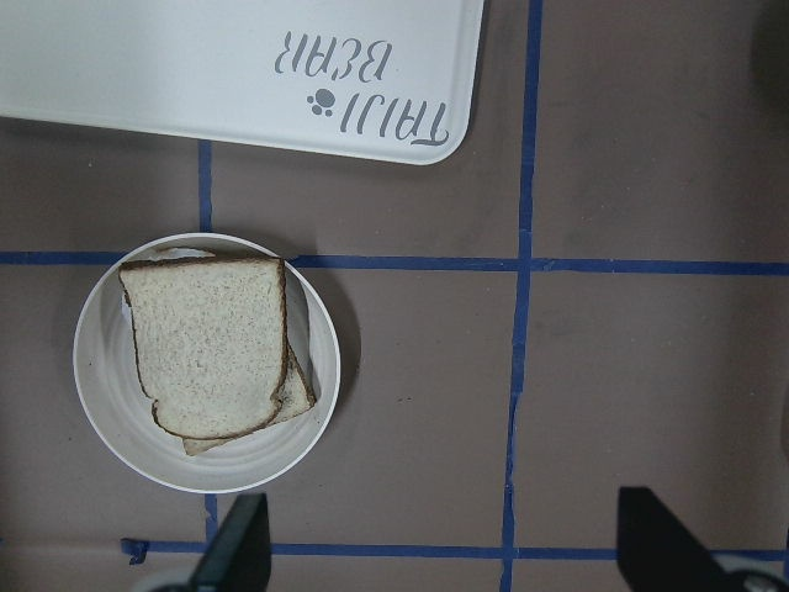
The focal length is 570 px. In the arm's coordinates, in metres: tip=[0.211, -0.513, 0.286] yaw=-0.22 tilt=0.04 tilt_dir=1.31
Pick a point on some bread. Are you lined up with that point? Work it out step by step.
Bread: at (210, 332)
Going straight down, the gripper lands at: (413, 344)
Error right in the image ≈ -0.146 m
Error up in the image ≈ 0.019 m
Image right, in the arm's axes = (cos(yaw), sin(yaw)) = (cos(-0.22), sin(-0.22)) = (0.976, -0.218)
Image up, in the arm's axes = (-sin(yaw), cos(yaw)) = (0.218, 0.976)
Move = error right * image right + error up * image up = -0.146 * (0.976, -0.218) + 0.019 * (0.218, 0.976) = (-0.138, 0.050) m
Target = tip + move = (0.211, -0.513) + (-0.138, 0.050) = (0.073, -0.463) m
Distance to move = sqrt((-0.138)^2 + 0.050^2) = 0.147 m
Lined up (within 0.02 m)? 0.147 >= 0.02, so no
